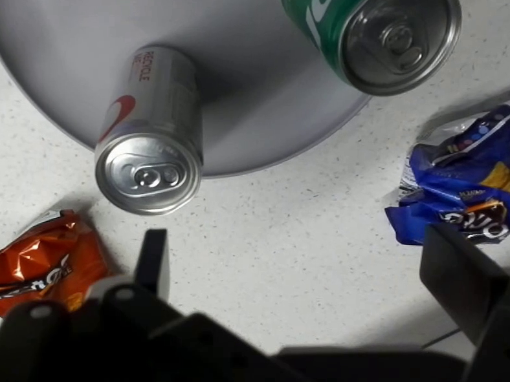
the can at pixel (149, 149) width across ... 5 cm.
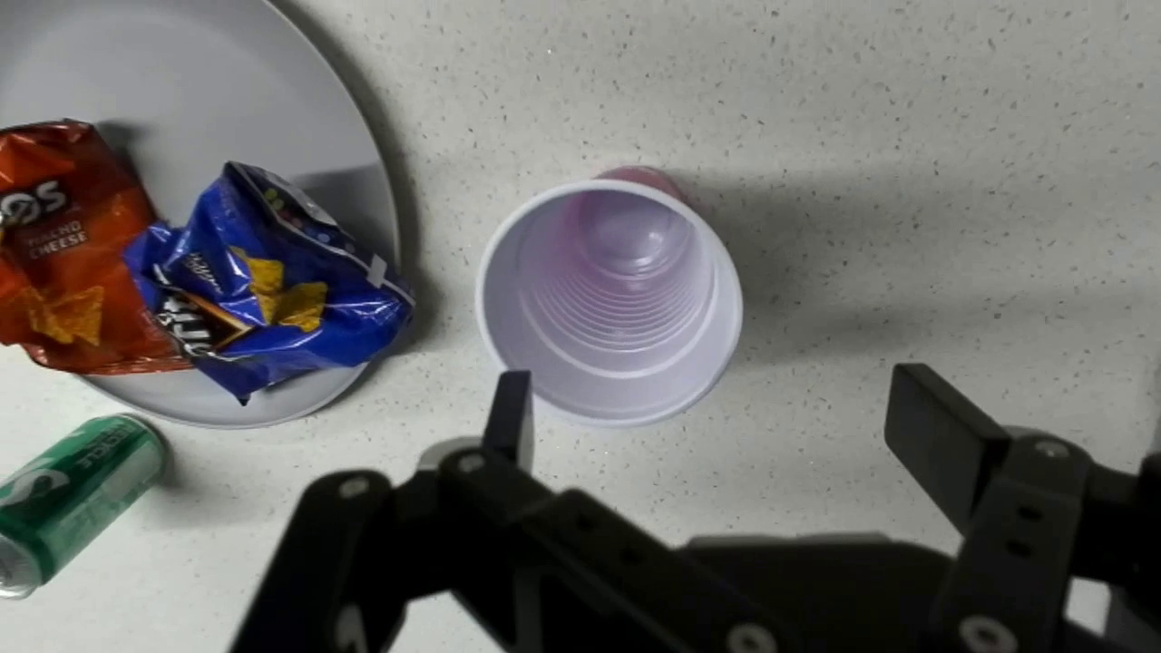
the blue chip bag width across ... 10 cm.
